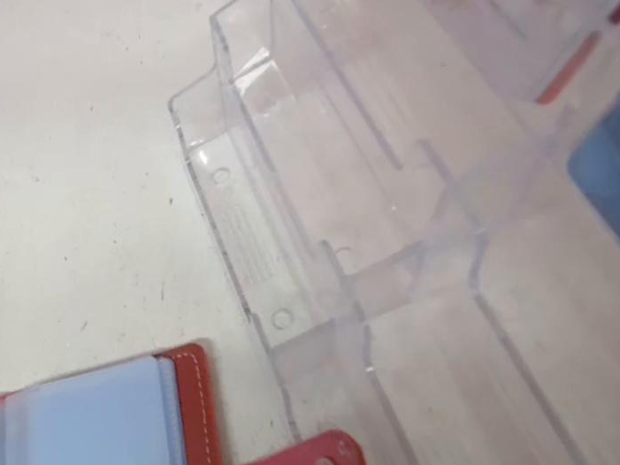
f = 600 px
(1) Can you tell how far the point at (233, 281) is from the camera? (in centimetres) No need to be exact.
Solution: 22 cm.
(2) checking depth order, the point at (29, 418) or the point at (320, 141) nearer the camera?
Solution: The point at (29, 418).
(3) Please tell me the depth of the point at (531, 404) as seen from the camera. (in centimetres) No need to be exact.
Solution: 19 cm.
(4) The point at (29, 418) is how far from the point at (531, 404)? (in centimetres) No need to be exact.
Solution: 16 cm.
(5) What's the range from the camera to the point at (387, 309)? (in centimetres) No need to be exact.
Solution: 20 cm.
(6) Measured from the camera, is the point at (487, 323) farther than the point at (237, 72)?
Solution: No.
